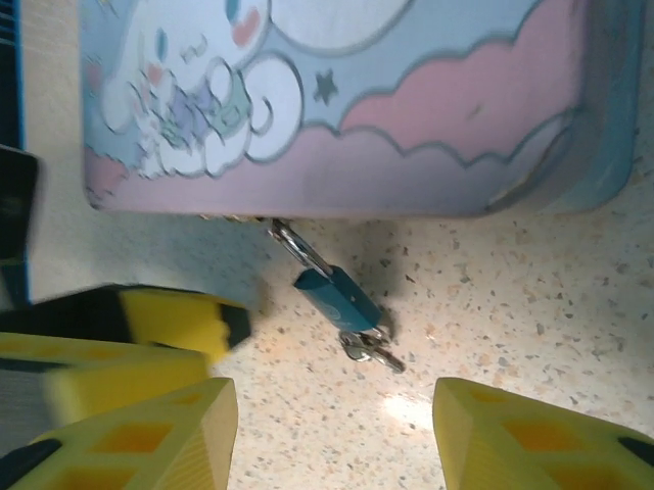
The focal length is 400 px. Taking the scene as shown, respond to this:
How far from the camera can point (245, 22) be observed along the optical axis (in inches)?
3.29

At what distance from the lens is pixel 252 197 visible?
8.5 cm

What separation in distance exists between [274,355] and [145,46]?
14.3 cm

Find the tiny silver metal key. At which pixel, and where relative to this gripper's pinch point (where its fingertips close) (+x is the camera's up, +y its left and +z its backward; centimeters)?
(368, 352), offset (-0.6, -1.4, -6.4)

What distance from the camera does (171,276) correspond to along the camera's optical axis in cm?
27.2

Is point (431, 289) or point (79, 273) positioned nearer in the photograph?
point (431, 289)

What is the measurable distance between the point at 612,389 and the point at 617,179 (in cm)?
5.5

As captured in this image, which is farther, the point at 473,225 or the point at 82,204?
the point at 82,204

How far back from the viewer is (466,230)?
13.0cm

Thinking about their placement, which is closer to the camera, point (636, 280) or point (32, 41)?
point (636, 280)

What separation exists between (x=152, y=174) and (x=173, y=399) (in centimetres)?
6.6

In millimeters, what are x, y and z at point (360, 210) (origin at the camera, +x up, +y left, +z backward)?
(6, -5, -67)

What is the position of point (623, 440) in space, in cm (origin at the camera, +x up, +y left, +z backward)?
(-3.0, -4.6, -6.2)

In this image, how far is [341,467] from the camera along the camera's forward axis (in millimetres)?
171

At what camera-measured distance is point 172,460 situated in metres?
0.060

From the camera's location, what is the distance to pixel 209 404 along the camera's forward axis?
7.7cm

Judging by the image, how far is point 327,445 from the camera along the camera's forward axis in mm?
177

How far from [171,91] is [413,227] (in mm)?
88
